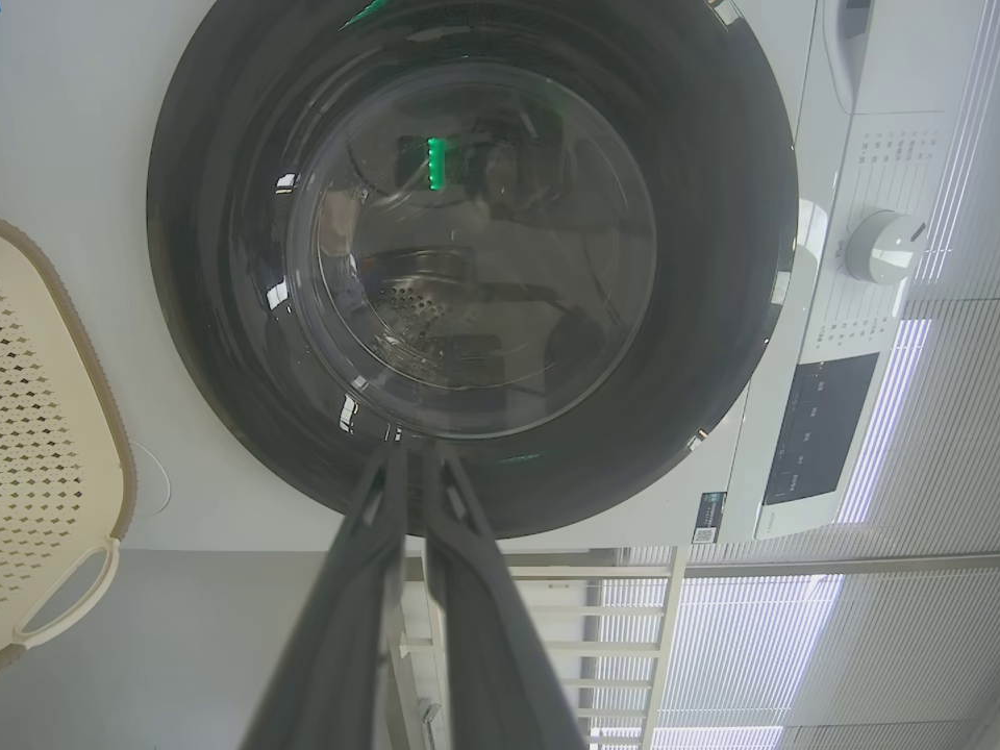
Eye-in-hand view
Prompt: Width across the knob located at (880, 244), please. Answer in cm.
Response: 5.5 cm

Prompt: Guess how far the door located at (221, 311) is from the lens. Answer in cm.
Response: 40.4 cm

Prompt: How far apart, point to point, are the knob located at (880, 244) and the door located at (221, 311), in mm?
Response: 512 mm

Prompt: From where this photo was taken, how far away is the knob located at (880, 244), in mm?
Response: 373 mm

